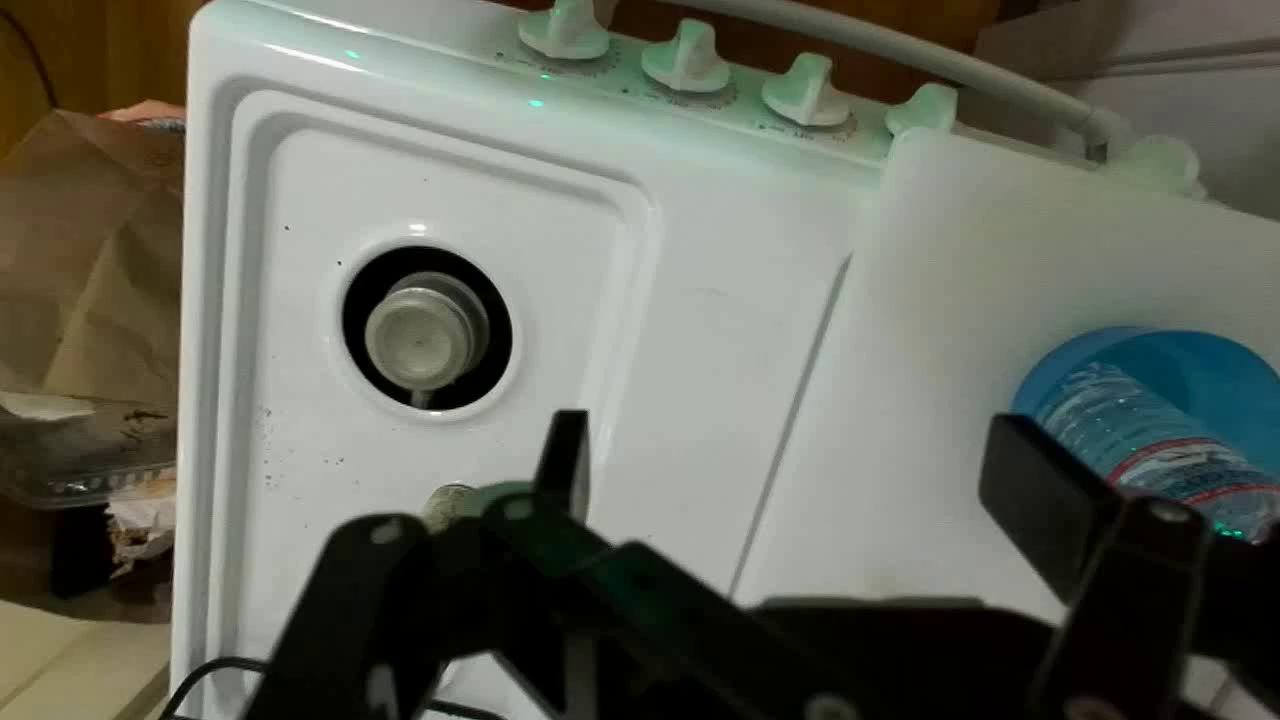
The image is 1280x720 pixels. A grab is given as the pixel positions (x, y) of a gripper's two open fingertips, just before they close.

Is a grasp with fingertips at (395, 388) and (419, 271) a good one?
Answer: Yes

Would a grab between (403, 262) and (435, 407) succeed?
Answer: Yes

